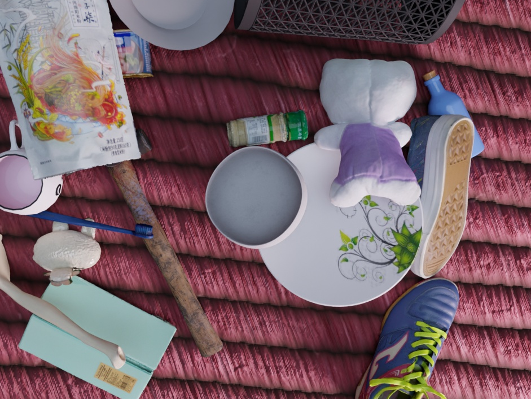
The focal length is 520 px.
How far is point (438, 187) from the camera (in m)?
0.685
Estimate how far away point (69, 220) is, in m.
0.690
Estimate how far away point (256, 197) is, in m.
0.667
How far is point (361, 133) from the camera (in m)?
0.632
